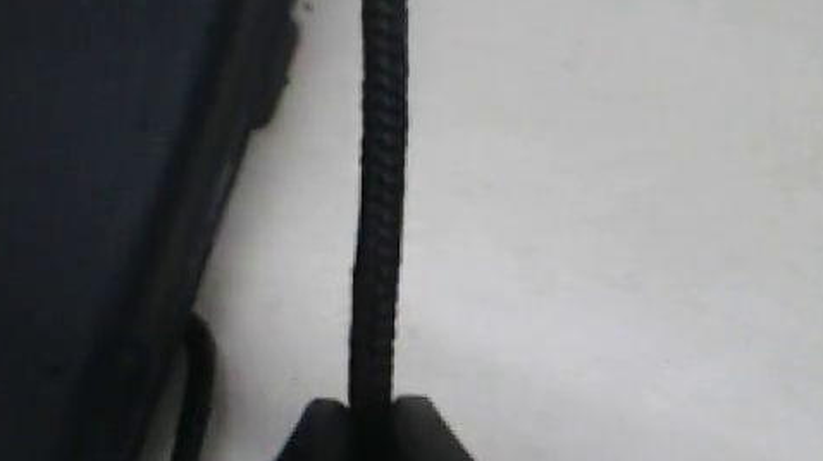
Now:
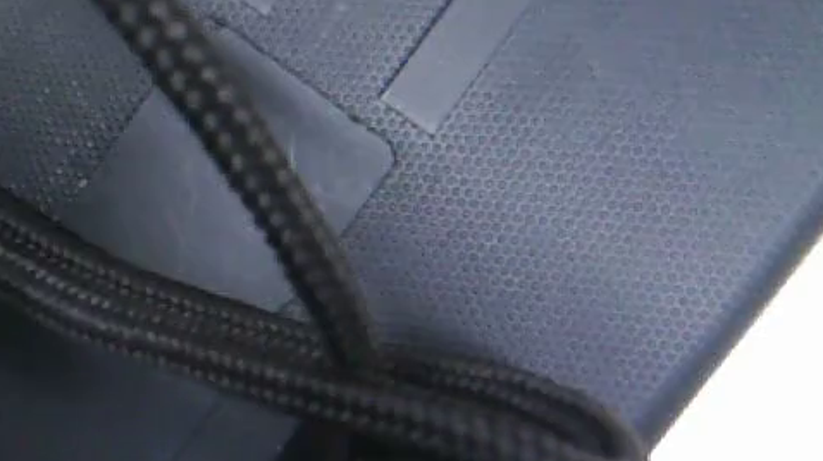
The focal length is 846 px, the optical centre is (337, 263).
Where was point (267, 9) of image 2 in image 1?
out of view
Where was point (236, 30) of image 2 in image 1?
out of view
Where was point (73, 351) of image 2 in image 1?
out of view
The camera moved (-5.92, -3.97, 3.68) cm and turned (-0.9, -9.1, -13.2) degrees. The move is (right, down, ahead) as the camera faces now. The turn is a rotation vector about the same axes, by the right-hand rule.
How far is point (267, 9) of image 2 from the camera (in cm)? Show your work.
Match in image 1: out of view, so can't triangulate
Depth ≈ 15.1 cm
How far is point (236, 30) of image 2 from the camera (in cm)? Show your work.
Match in image 1: out of view, so can't triangulate
Depth ≈ 15.1 cm
